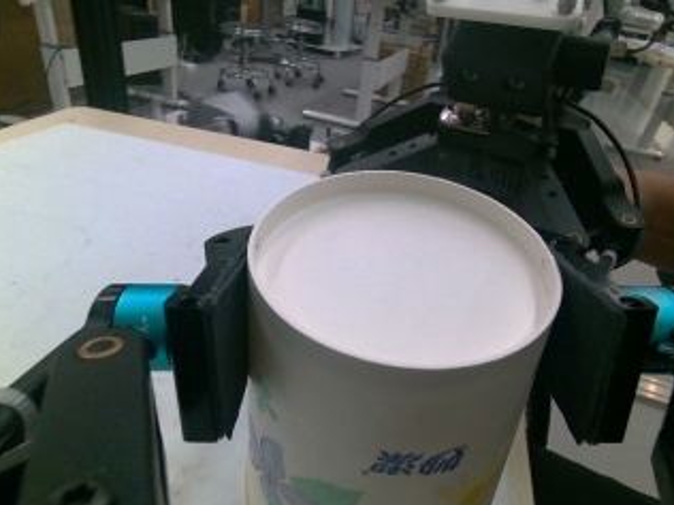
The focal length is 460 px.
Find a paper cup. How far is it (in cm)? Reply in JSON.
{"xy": [406, 284], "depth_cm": 7.8}
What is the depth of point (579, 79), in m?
0.171
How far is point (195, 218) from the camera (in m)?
0.394
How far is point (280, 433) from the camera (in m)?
0.074
